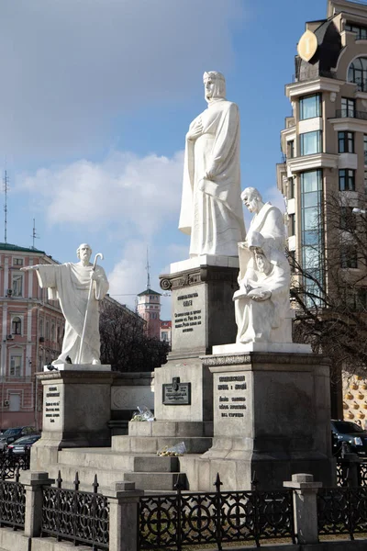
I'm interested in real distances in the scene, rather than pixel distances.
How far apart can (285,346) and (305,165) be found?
40978 millimetres

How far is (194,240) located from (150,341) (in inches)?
2070

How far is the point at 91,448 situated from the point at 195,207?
503 centimetres

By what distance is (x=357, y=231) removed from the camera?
3425cm

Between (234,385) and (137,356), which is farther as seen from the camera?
(137,356)

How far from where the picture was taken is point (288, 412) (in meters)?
12.8

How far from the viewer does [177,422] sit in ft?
48.8

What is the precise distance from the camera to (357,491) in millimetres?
10898

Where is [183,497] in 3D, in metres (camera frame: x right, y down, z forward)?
(-0.01, 2.54, 10.41)

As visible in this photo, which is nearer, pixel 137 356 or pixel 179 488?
pixel 179 488

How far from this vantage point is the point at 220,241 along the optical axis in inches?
642

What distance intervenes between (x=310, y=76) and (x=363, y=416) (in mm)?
20335

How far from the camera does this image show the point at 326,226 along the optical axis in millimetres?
38094

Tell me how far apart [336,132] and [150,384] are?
37.1 metres

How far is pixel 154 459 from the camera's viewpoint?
1335 centimetres

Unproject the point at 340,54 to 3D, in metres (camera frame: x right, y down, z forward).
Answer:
(9.38, -13.15, 54.09)

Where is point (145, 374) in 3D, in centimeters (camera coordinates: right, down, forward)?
(-80, 206, 1898)

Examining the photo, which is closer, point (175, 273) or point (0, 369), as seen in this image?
point (175, 273)

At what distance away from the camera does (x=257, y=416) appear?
490 inches

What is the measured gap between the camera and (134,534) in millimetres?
9570

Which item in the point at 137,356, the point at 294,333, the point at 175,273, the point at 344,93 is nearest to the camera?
the point at 175,273

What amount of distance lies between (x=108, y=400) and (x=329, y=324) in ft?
45.1

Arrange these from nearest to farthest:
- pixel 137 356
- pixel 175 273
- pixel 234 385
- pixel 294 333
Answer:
pixel 234 385
pixel 175 273
pixel 294 333
pixel 137 356
